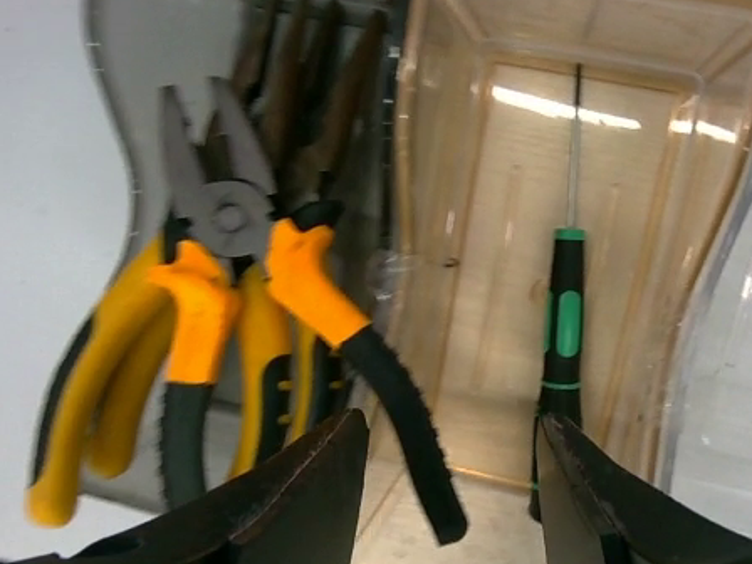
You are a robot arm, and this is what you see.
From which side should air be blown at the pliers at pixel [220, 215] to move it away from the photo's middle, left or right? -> right
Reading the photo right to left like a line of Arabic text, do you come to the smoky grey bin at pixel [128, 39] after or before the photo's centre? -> after
